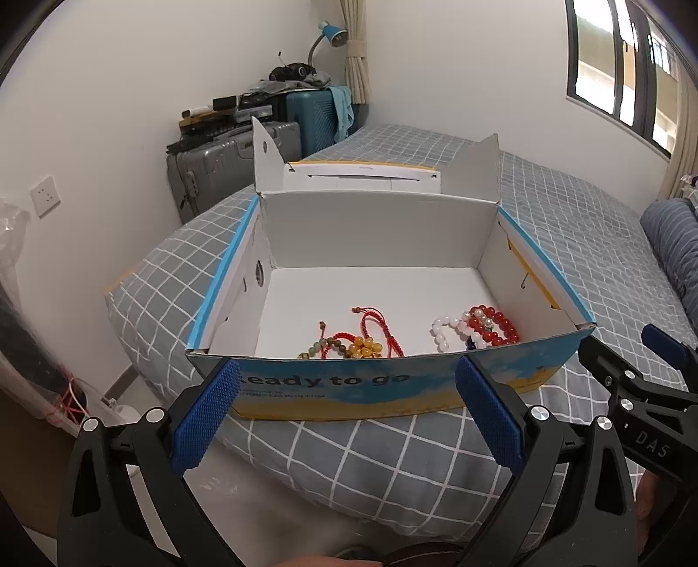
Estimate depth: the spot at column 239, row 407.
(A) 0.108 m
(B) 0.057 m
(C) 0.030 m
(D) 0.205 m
(D) 0.205 m

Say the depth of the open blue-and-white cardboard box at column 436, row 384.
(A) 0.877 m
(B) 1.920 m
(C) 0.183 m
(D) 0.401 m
(C) 0.183 m

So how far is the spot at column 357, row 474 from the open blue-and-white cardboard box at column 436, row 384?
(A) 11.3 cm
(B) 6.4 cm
(A) 11.3 cm

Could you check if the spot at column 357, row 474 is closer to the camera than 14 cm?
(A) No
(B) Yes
(A) No

